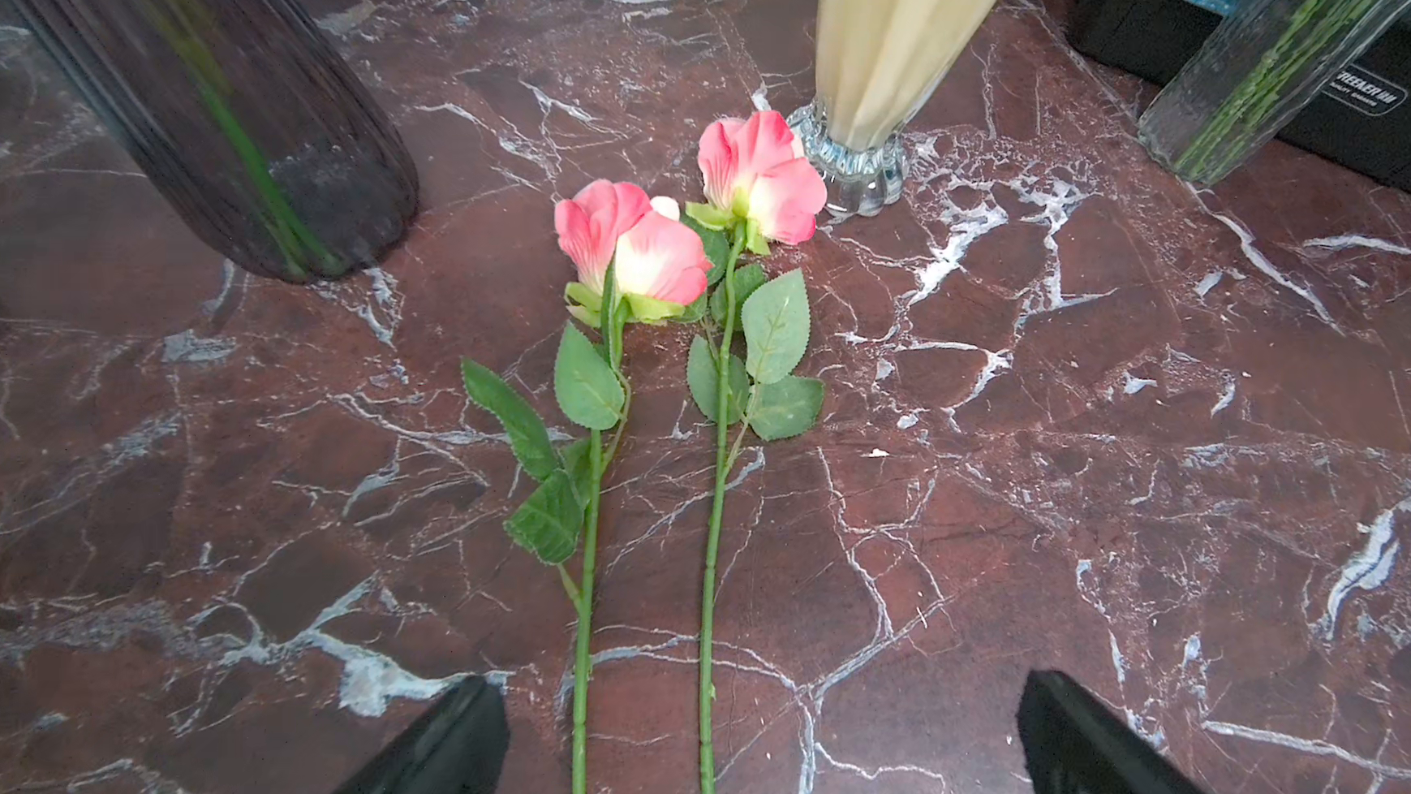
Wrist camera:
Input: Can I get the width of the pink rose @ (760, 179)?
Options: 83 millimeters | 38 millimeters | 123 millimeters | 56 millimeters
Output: 56 millimeters
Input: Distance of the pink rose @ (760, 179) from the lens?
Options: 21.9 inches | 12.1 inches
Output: 12.1 inches
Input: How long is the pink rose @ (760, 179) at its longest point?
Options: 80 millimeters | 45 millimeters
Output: 80 millimeters
